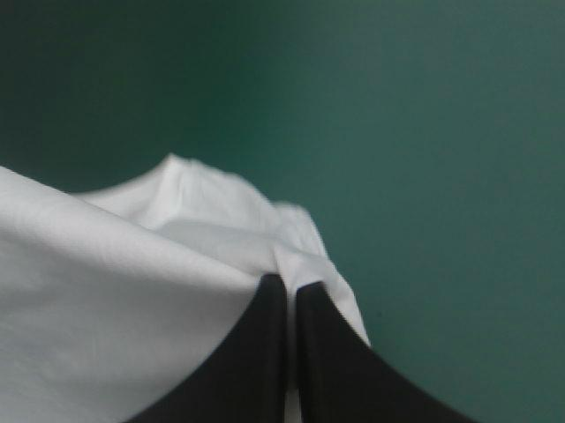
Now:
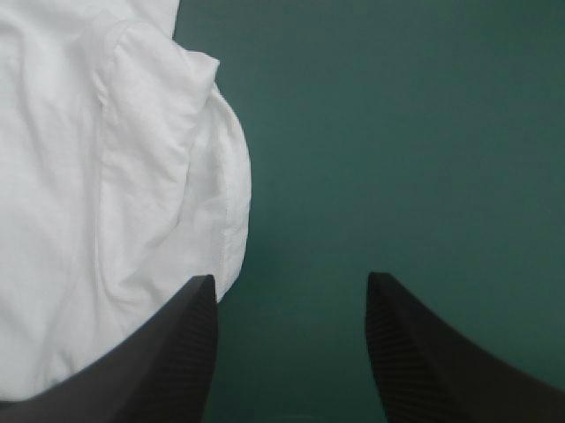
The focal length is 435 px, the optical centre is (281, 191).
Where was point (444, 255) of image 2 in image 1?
out of view
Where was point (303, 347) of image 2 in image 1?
out of view
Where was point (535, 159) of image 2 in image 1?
out of view
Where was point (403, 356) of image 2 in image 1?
on the gripper
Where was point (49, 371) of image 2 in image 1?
out of view
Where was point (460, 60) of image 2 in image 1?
out of view
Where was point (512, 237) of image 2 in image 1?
out of view
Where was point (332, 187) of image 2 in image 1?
out of view
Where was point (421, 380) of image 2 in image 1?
on the gripper
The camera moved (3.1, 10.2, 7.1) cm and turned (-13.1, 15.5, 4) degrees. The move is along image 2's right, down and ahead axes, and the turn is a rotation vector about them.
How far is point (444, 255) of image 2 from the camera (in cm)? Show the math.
Match in image 1: out of view, so can't triangulate
Estimated depth ≈ 30.7 cm
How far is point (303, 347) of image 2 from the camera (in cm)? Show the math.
Match in image 1: out of view, so can't triangulate
Estimated depth ≈ 28.9 cm
